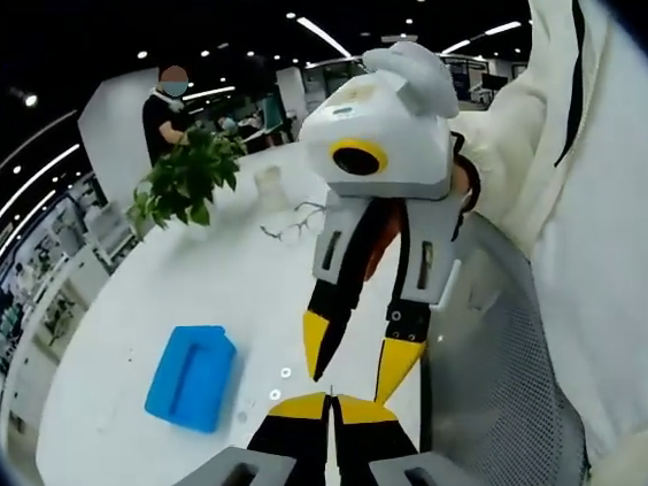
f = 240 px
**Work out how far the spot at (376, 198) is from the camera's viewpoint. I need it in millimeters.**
147 mm

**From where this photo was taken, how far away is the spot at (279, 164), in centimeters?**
117.8 cm

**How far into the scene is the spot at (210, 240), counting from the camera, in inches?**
27.2 in

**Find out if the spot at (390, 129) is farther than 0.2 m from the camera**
no

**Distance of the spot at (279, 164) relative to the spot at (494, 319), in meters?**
1.153 m

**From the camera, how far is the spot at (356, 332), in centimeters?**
33.6 cm

